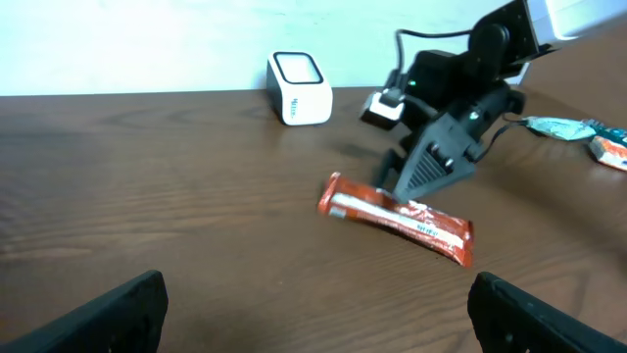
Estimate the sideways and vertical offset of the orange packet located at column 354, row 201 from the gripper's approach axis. It's 4.4 centimetres right and 11.4 centimetres down in the gripper's frame.
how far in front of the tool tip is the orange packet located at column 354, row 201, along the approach Roughly 24.7 centimetres ahead of the tips.
